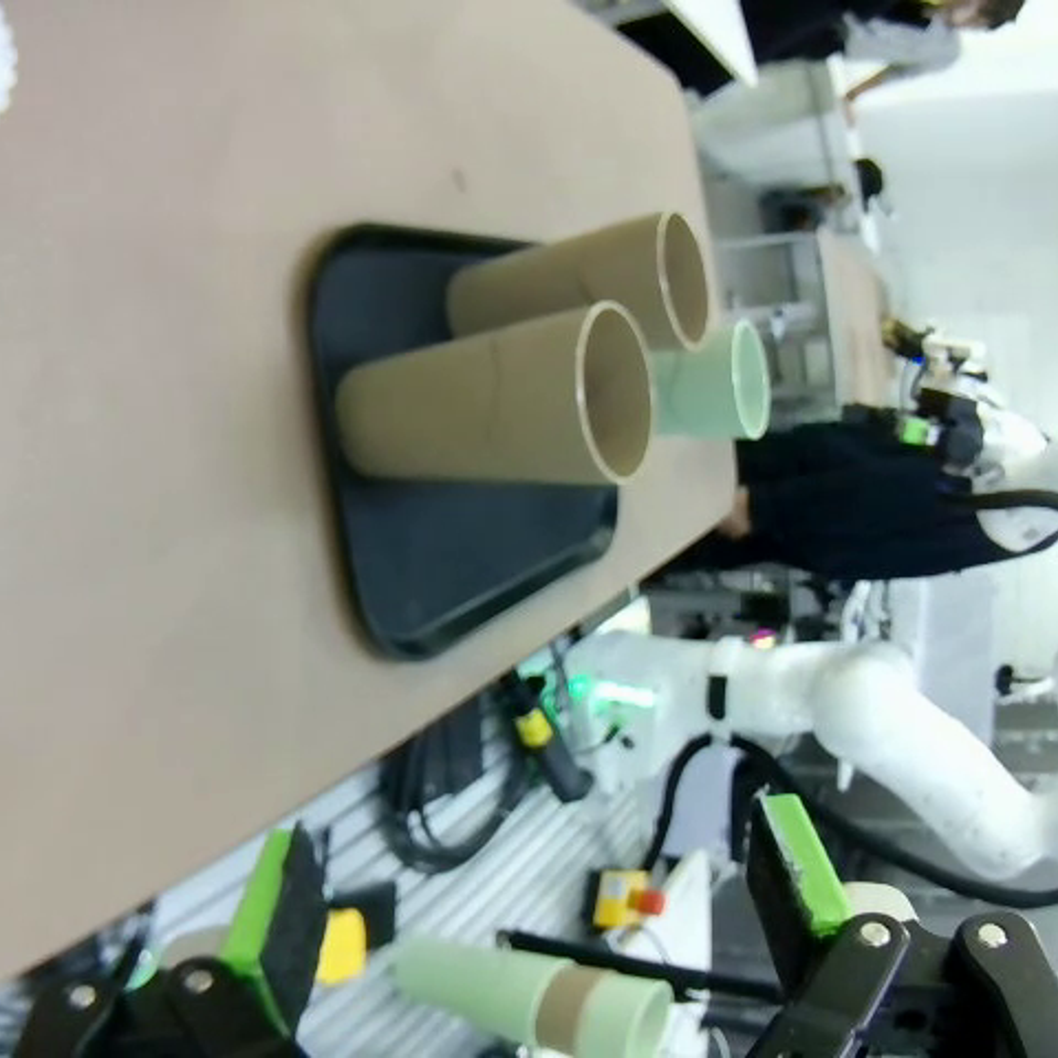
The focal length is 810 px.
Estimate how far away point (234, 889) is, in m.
0.546
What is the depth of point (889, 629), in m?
2.407
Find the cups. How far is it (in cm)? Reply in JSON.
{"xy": [499, 397], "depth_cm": 36.8}
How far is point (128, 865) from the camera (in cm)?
32.6
